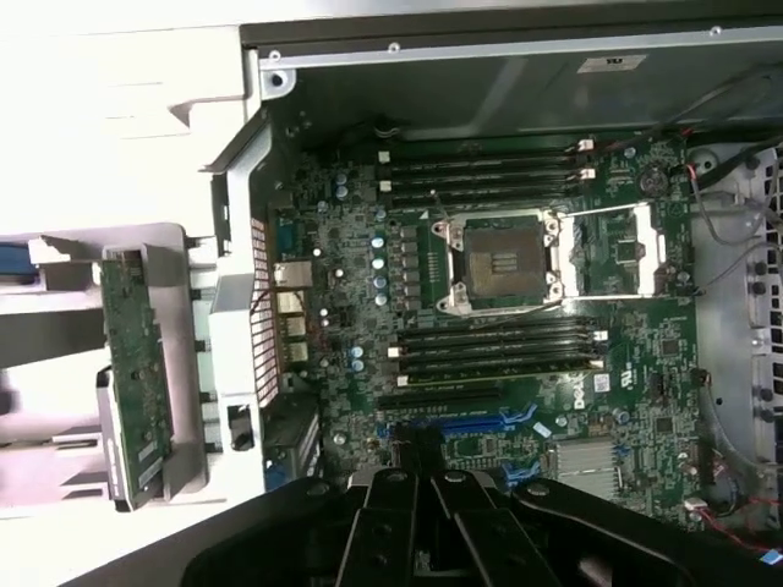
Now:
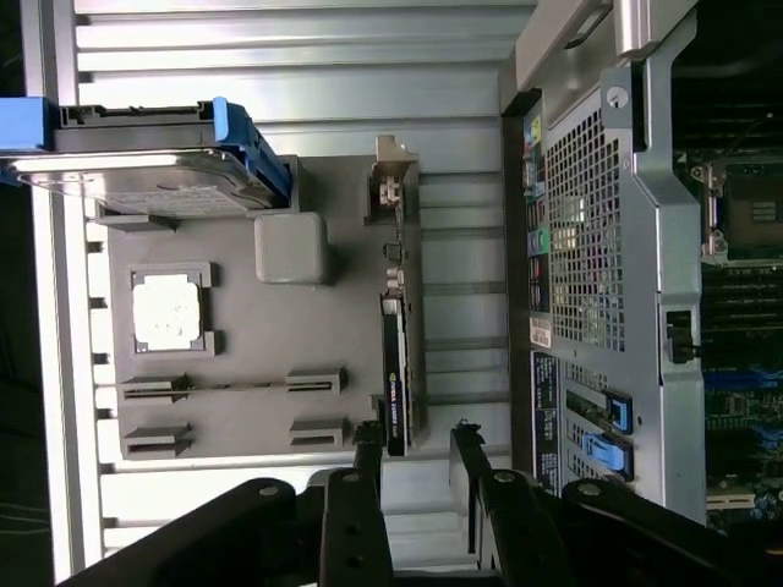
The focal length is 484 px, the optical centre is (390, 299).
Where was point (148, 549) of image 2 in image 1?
on the gripper
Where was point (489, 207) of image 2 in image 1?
hidden
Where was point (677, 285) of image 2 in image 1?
[233, 383]
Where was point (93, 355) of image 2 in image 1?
out of view
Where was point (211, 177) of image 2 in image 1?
out of view
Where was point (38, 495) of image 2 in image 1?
out of view
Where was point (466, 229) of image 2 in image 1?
hidden
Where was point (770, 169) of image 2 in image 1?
[508, 222]
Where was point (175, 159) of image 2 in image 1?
out of view
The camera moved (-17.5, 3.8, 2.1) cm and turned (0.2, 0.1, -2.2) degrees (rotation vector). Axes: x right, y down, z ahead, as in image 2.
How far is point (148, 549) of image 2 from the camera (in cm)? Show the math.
Match in image 1: it moves with the camera, so can't triangulate
Estimated depth: about 7.8 cm
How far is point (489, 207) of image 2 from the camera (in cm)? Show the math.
Match in image 1: hidden, so can't triangulate
Estimated depth: about 34.5 cm
